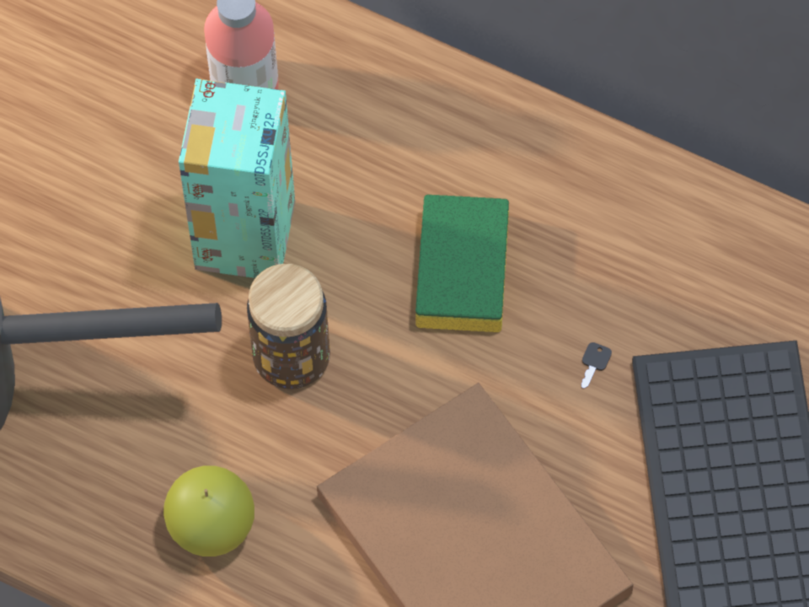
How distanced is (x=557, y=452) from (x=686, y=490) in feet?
0.35

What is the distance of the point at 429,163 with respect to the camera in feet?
9.39

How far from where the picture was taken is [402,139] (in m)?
2.87

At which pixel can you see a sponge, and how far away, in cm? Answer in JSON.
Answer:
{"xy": [462, 263], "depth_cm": 279.0}

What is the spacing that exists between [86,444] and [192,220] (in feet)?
0.64

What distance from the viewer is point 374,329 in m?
2.80

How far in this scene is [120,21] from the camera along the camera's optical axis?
9.582 feet

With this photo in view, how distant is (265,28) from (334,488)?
37.2 centimetres

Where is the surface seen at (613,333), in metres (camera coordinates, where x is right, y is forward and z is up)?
(0.165, 2.796, -0.024)

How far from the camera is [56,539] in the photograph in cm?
272.8

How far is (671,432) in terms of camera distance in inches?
107.92

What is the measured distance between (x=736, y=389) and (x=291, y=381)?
347 millimetres

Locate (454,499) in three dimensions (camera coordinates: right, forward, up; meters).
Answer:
(0.038, 2.714, -0.150)

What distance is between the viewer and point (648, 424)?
274.8 centimetres

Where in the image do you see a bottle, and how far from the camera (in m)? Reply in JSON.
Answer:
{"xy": [241, 45], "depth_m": 2.791}

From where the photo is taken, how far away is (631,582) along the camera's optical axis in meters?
2.69
